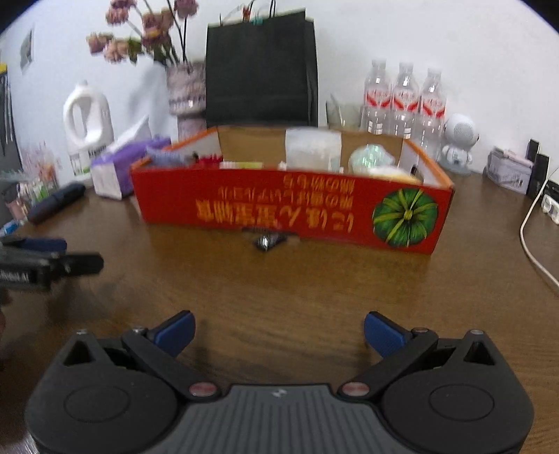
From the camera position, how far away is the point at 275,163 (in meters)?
0.43

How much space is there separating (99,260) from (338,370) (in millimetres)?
199

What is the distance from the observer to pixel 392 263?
0.21 meters

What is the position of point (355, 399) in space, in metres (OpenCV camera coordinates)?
(0.018, 0.035, 0.053)

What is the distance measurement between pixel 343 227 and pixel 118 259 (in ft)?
0.74

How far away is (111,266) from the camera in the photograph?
0.733 ft

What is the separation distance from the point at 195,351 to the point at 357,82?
24.62 inches

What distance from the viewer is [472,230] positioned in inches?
10.29

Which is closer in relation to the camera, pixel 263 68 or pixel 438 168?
pixel 438 168

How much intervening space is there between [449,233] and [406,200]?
4.42 inches

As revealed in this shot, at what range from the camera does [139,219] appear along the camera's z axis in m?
0.30

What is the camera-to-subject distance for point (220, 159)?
35.5 cm

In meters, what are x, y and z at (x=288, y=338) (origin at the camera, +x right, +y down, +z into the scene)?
(0.005, 0.056, 0.160)

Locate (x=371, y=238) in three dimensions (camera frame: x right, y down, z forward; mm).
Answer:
(82, -11, 227)

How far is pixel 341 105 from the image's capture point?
0.54m

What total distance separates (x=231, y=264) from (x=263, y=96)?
0.44m

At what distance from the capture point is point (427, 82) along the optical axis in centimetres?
41.6

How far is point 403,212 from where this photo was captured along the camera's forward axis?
0.660 feet

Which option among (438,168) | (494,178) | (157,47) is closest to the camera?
(438,168)

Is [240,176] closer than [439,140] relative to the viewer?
Yes

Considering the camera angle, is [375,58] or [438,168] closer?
[438,168]

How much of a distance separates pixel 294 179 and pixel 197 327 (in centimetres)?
13.7

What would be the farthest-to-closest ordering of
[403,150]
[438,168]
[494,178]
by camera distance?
[494,178], [403,150], [438,168]
